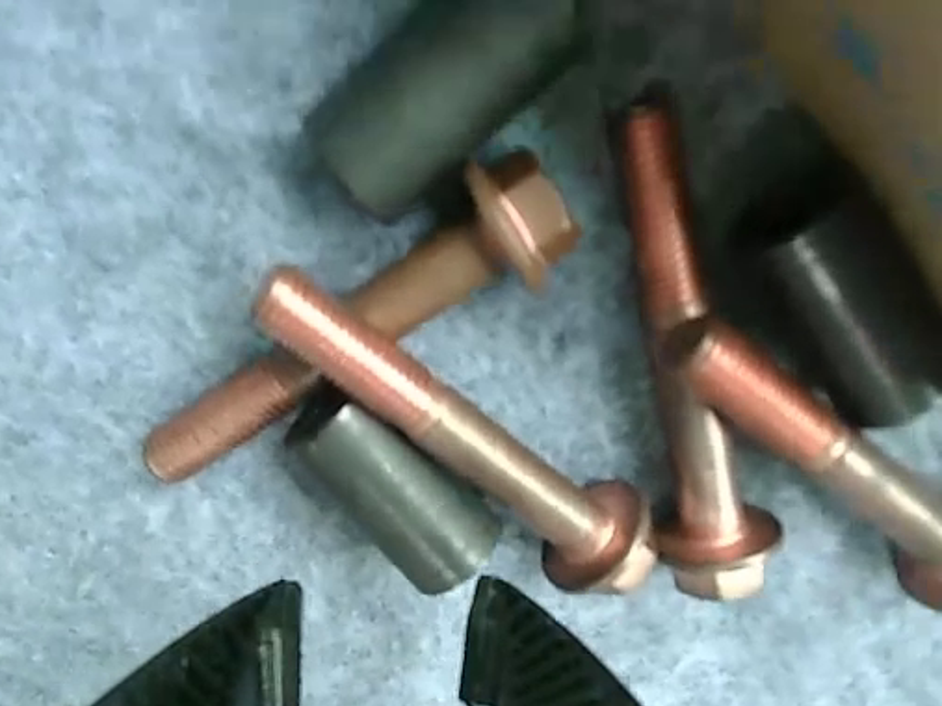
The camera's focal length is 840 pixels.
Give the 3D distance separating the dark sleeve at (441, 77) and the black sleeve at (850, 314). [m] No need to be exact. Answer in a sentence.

Measured in 3D, the distance from the dark sleeve at (441, 77) to the black sleeve at (850, 314) is 0.06 metres.

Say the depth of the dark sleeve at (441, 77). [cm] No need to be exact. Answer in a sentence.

Seen from the camera, the dark sleeve at (441, 77) lies at a depth of 10 centimetres.

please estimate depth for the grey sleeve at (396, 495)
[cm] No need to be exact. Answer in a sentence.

From the viewpoint of this photo, the grey sleeve at (396, 495) is 12 centimetres away.

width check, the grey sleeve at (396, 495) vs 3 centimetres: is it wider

nope

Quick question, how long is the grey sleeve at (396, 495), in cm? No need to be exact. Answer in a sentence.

The longest side of the grey sleeve at (396, 495) is approximately 4 centimetres.

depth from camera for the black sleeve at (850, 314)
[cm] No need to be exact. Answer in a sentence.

From where the picture was taken, the black sleeve at (850, 314) is about 11 centimetres away.

